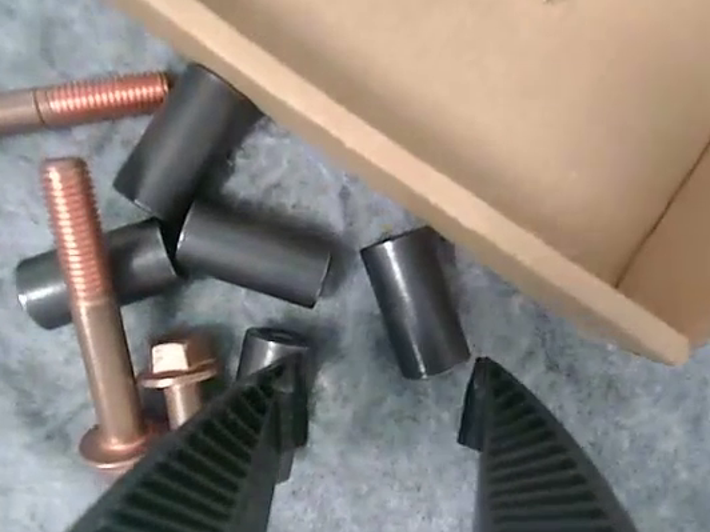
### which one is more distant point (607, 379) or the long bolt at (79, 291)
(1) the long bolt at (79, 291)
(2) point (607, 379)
(2)

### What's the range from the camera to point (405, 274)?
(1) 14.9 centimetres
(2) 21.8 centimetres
(1)

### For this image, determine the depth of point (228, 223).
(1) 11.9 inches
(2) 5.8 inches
(2)

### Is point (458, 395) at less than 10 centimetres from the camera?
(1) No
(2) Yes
(1)

